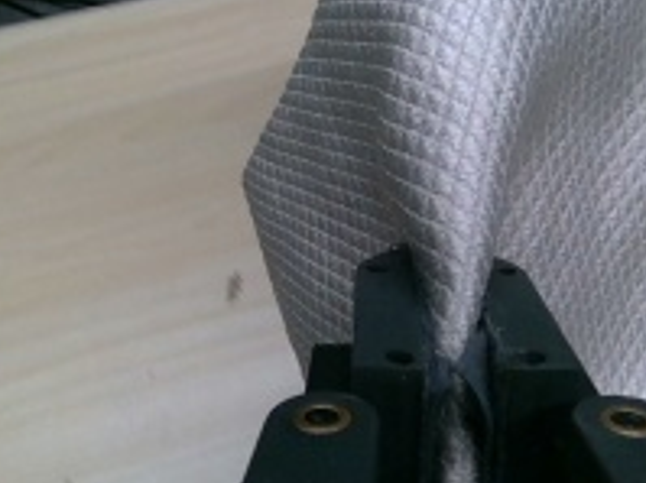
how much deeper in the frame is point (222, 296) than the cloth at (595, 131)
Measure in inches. 7.0 inches
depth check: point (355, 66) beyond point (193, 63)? No
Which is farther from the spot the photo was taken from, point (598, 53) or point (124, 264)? Point (124, 264)
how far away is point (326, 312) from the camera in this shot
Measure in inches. 5.3 inches
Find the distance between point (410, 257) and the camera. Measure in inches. 4.1 inches
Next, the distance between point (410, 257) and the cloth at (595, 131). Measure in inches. 2.3 inches
